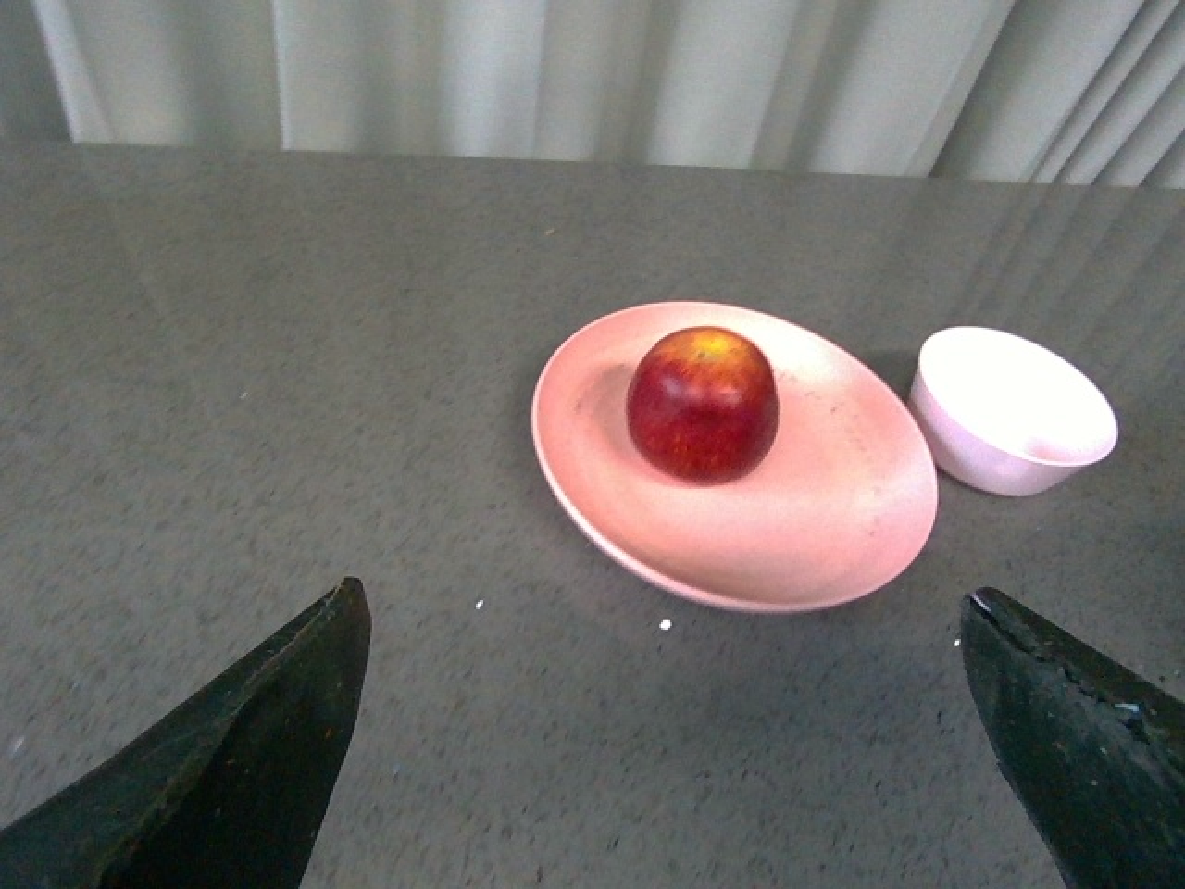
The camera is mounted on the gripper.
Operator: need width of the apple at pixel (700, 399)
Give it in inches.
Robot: 3.0in.
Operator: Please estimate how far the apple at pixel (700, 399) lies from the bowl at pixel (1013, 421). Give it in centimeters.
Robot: 24.6cm.
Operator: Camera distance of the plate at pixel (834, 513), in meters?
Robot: 0.395m.
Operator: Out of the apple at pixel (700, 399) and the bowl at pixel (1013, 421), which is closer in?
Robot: The apple.
